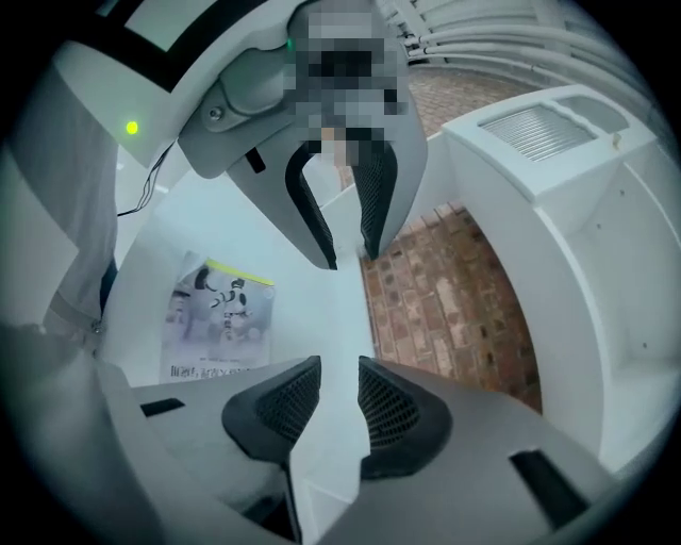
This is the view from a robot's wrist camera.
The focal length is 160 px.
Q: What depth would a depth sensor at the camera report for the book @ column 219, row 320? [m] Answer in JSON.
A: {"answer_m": 0.222}
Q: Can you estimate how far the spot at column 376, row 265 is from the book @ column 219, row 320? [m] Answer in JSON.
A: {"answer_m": 0.579}
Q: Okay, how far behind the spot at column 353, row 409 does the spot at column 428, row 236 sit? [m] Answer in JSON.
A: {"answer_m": 0.154}
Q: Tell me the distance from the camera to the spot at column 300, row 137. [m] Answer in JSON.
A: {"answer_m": 0.066}
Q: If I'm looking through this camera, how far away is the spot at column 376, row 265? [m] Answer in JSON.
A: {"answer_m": 0.667}
